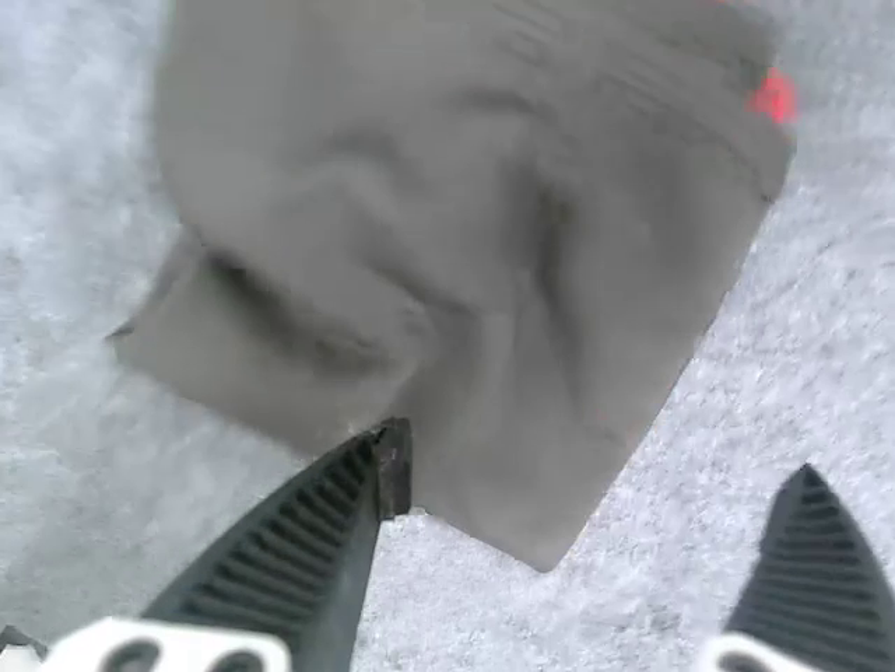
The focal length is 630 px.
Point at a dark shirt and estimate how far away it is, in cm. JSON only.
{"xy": [462, 238], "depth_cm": 20.9}
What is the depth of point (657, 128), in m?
0.204
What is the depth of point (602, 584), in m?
0.269
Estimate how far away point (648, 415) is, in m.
0.241
